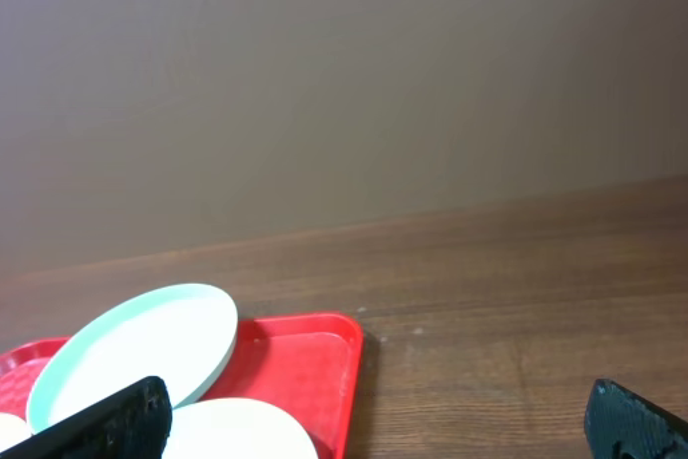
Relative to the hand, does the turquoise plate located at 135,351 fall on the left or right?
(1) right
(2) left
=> 2
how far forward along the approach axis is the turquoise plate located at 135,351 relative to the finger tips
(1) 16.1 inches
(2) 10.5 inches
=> 2
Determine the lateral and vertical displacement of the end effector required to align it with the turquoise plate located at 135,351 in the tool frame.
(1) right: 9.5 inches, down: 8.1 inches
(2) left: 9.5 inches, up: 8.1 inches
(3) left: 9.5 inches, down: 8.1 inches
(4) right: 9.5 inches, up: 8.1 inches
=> 3
